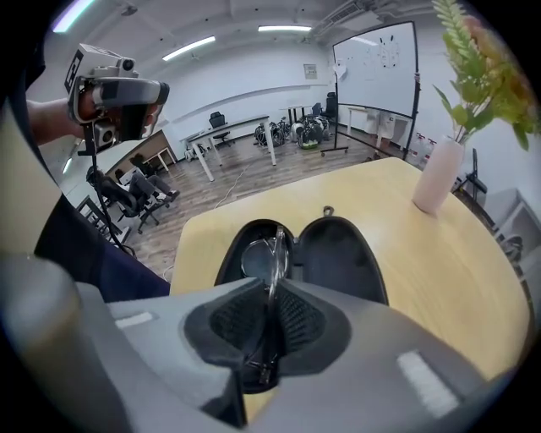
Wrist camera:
Question: So which is further, the spot at pixel x=254, y=114 or the spot at pixel x=372, y=249?
Answer: the spot at pixel x=254, y=114

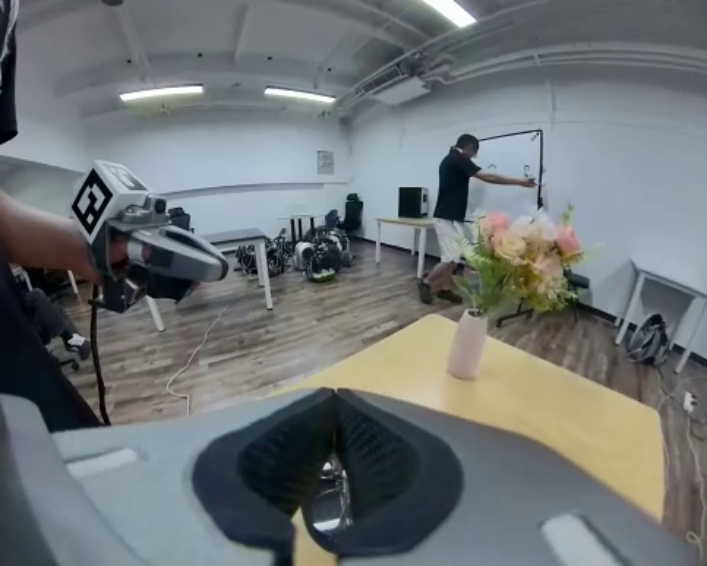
Question: So which is further, the spot at pixel x=210, y=163 or the spot at pixel x=268, y=291?
Answer: the spot at pixel x=210, y=163

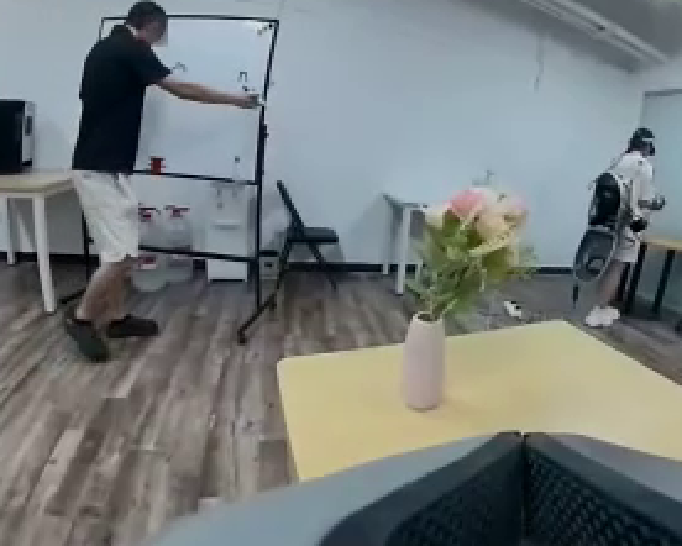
Question: So which is further, the spot at pixel x=307, y=352 or the spot at pixel x=295, y=196?
Answer: the spot at pixel x=295, y=196

